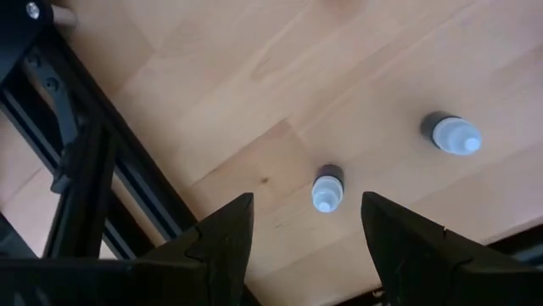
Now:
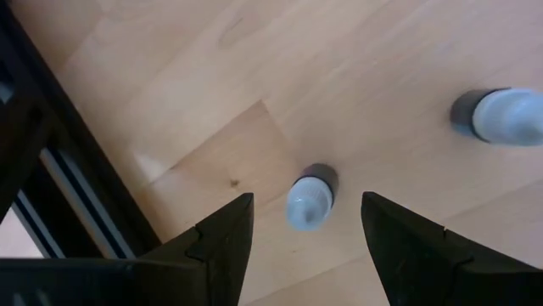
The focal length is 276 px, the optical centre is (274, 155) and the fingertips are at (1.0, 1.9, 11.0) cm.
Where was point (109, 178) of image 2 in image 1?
[160, 181]
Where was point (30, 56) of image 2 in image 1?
[93, 87]
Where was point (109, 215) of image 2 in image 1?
[165, 209]
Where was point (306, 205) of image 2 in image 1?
[326, 197]
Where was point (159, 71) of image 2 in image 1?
[203, 98]
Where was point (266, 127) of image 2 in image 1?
[289, 138]
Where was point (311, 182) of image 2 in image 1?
[328, 179]
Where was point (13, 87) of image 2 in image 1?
[89, 117]
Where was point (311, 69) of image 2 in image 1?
[323, 96]
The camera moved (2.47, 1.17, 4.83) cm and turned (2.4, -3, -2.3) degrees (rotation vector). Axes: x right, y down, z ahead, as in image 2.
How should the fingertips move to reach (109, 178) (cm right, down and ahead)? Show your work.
Match in image 1: (160, 181)
Lens distortion: small
With the camera's turn undone = (160, 181) rotated by (-2.4, 3, 2.3) degrees = (175, 188)
Parallax in x = 175 - 109 = 66 px
Pixels from centre = 175 - 274 = -99 px
Depth = (focal length · move right - pixels from centre · move ahead) / parallax = (276 · 2.47 - (-99) · 4.83) / 66 = (681.72 - (-478.17)) / 66 = 1159.89 / 66 = 17.6 cm
Right of the camera = (x - centre x) · depth / focal length = (109 - 274) · 17.6 / 276 = -10.5 cm
Down from the camera = (y - centre y) · depth / focal length = (178 - 155) · 17.6 / 276 = 1.5 cm
Offset = (right, down, depth) - fingertips = (-10.5, 1.5, 17.6) - (1.0, 1.9, 11.0) = (-11.5, -0.4, 6.6) cm
If I closed now, would that point be between the fingertips? no
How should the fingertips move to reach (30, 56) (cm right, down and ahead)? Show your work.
Match in image 1: (93, 87)
Lens distortion: small
With the camera's turn undone = (93, 87) rotated by (-2.4, 3, 2.3) degrees = (117, 94)
Parallax in x = 117 - 30 = 87 px
Pixels from centre = 117 - 274 = -157 px
Depth = (focal length · move right - pixels from centre · move ahead) / parallax = (276 · 2.47 - (-157) · 4.83) / 87 = (681.72 - (-758.31)) / 87 = 1440.03 / 87 = 16.6 cm
Right of the camera = (x - centre x) · depth / focal length = (30 - 274) · 16.6 / 276 = -14.7 cm
Down from the camera = (y - centre y) · depth / focal length = (56 - 155) · 16.6 / 276 = -6.0 cm
Offset = (right, down, depth) - fingertips = (-14.7, -6.0, 16.6) - (1.0, 1.9, 11.0) = (-15.7, -7.9, 5.6) cm
If I closed now, would that point be between the fingertips? no
